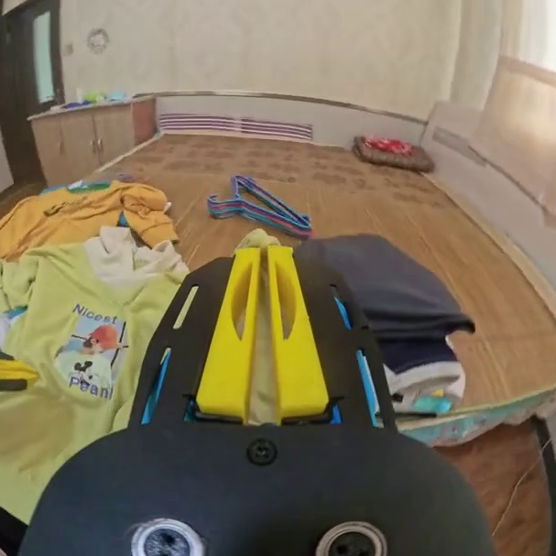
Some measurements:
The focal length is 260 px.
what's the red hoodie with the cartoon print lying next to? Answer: the hoodie with the cartoon print is actually yellow-green, and it's lying next to an orange top.
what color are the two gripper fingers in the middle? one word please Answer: yellow
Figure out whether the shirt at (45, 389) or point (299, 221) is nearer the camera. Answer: shirt at (45, 389)
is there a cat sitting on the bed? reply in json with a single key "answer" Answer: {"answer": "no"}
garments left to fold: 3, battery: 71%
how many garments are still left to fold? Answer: there are 3 garments left to fold.
